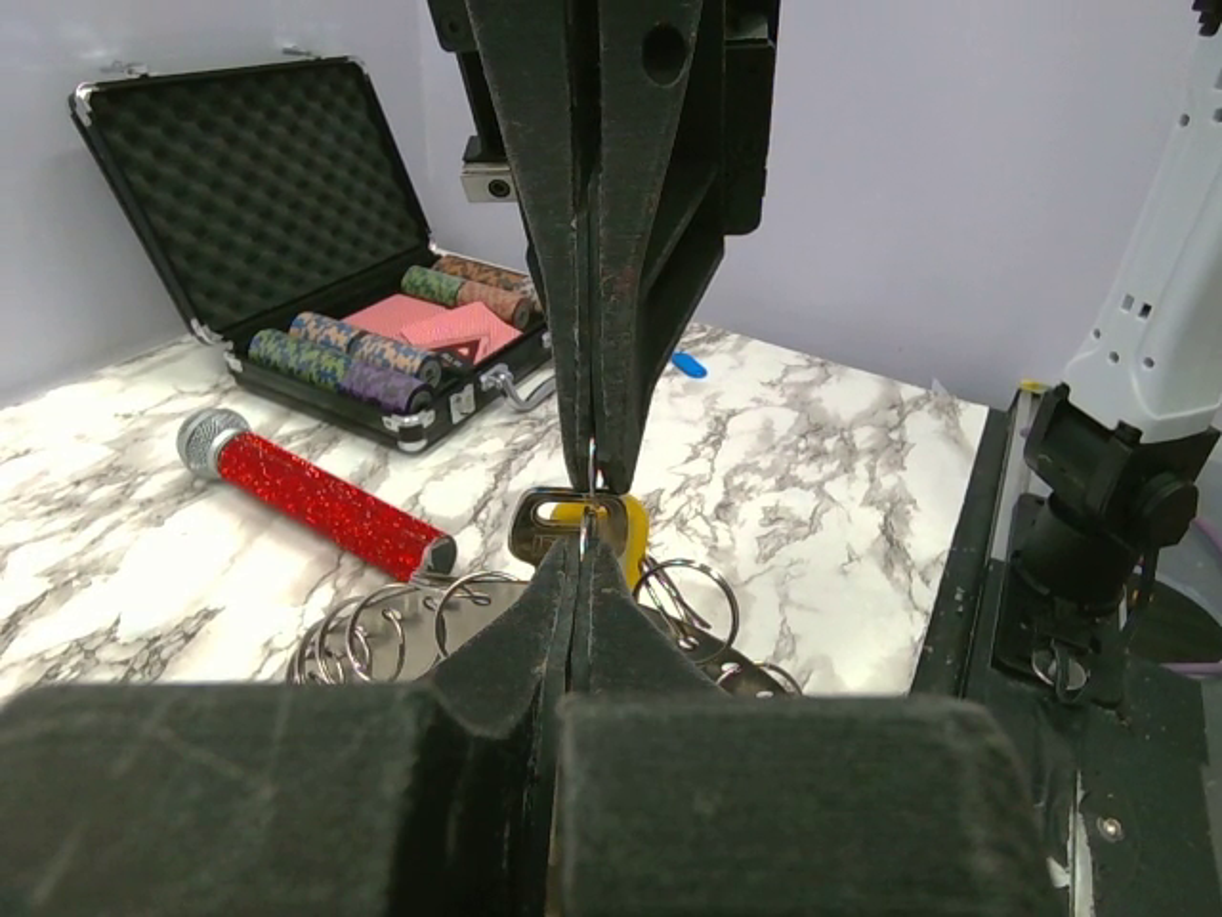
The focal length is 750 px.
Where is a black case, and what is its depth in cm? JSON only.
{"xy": [260, 182], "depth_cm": 67.5}
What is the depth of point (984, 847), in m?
0.030
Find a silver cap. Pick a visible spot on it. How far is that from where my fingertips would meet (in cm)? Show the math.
Where the fingertips would meet: at (584, 562), depth ~ 14.9 cm
Silver cap: at (210, 428), depth ~ 52.0 cm
Forward = object depth - fingertip depth = 52.0 - 14.9 = 37.1 cm
Right of the fingertips ~ -27.7 cm
Down from the fingertips ~ -4.6 cm
Straight-line distance = sqrt(forward**2 + right**2 + down**2) = sqrt(37.1**2 + (-27.7)**2 + (-4.6)**2) = 46.5 cm
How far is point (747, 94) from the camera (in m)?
0.162
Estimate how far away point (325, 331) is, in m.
0.652
